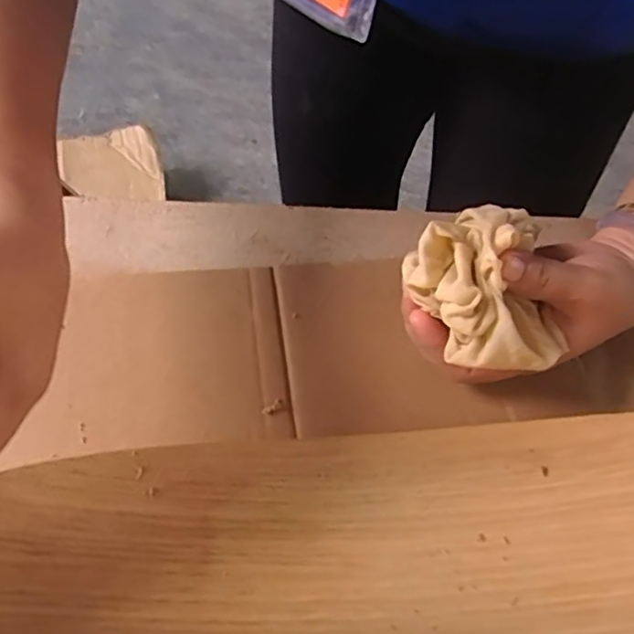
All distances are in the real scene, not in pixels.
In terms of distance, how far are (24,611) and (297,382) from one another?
0.559 feet

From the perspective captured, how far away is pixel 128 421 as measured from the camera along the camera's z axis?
32.0cm

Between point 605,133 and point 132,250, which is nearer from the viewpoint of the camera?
point 132,250

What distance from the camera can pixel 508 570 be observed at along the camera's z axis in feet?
0.860

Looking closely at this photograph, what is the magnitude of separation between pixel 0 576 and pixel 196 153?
1.363 m

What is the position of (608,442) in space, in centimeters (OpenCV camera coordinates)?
(15.1, 6.5, 30.6)

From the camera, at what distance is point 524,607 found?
25.2cm

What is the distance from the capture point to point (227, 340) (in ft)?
1.162

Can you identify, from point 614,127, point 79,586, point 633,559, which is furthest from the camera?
point 614,127

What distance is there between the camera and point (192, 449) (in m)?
0.293

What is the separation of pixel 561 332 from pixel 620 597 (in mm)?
130

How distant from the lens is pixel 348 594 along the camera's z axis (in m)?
0.253

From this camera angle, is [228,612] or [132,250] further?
[132,250]

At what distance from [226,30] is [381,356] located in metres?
1.729

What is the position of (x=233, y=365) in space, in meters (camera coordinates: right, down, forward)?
(-0.049, 0.029, 0.344)

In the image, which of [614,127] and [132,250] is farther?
[614,127]

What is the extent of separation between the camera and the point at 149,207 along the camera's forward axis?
41.9cm

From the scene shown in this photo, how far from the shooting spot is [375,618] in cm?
24.6

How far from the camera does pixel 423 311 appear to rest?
0.305m

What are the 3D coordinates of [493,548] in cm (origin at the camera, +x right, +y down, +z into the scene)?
(8.1, 10.6, 26.9)

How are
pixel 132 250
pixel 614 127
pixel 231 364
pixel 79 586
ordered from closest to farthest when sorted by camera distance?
1. pixel 79 586
2. pixel 231 364
3. pixel 132 250
4. pixel 614 127

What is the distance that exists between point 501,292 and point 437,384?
3.07 inches

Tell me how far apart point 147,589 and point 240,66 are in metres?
1.812
